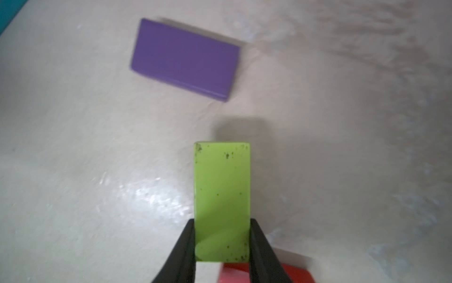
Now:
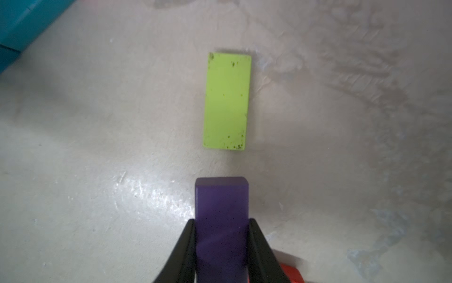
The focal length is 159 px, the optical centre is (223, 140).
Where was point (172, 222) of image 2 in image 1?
[161, 225]
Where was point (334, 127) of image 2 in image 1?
[340, 100]
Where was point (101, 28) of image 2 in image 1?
[67, 14]
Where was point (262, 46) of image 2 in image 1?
[247, 13]
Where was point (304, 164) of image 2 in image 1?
[307, 146]
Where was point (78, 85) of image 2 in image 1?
[48, 81]
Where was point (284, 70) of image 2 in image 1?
[275, 39]
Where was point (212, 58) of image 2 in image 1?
moved
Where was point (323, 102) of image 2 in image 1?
[325, 71]
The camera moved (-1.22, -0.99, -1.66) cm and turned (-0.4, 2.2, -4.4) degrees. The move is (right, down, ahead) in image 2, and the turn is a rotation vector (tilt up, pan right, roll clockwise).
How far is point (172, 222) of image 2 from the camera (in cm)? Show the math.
In image 1: (161, 225)
Lens distortion: small, but non-square pixels can throw off triangulation
Depth: about 13.1 cm
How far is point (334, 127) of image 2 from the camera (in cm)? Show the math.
In image 1: (340, 100)
Lens distortion: small
With the camera's turn undone = (340, 100) rotated by (0.4, -2.2, 4.4) degrees = (334, 109)
Parallax in y = 109 - 127 = -18 px
Pixels from centre = 109 - 140 = -31 px
Depth = (focal length * move down - pixels from centre * move ahead) / parallax = (159 * (-0.99) - (-31) * (-1.66)) / (-18) = (-157.41 - 51.46) / (-18) = -208.87 / (-18) = 11.6 cm
